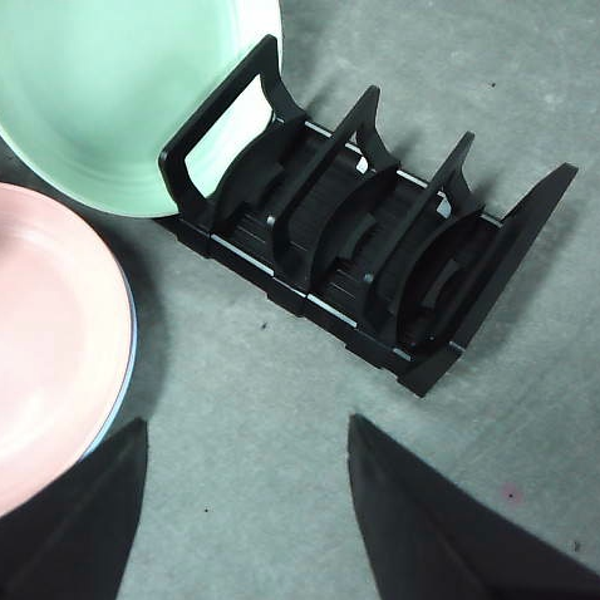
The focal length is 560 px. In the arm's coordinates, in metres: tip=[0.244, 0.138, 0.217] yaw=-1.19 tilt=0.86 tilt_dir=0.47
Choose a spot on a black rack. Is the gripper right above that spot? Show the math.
Black rack: at (350, 273)
Spot straight below the gripper: (279, 528)
Error right in the image ~ 0.046 m
Error up in the image ~ 0.140 m
Image right, in the arm's axes = (cos(yaw), sin(yaw)) = (cos(-1.19), sin(-1.19)) = (0.372, -0.928)
Image up, in the arm's axes = (-sin(yaw), cos(yaw)) = (0.928, 0.372)
Move = error right * image right + error up * image up = 0.046 * (0.372, -0.928) + 0.140 * (0.928, 0.372) = (0.147, 0.009) m
New position = tip + move = (0.244, 0.138) + (0.147, 0.009) = (0.391, 0.147) m
Distance to move = sqrt(0.147**2 + 0.009**2) = 0.147 m
Lined up (within 0.02 m)? 0.147 >= 0.02, so no
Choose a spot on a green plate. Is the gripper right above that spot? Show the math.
Green plate: at (85, 84)
Spot straight below the gripper: (279, 528)
Error right in the image ~ -0.099 m
Error up in the image ~ 0.220 m
Image right, in the arm's axes = (cos(yaw), sin(yaw)) = (cos(-1.19), sin(-1.19)) = (0.372, -0.928)
Image up, in the arm's axes = (-sin(yaw), cos(yaw)) = (0.928, 0.372)
Move = error right * image right + error up * image up = -0.099 * (0.372, -0.928) + 0.220 * (0.928, 0.372) = (0.167, 0.174) m
New position = tip + move = (0.244, 0.138) + (0.167, 0.174) = (0.411, 0.312) m
Distance to move = sqrt(0.167**2 + 0.174**2) = 0.241 m
Lined up (within 0.02 m)? 0.241 >= 0.02, so no
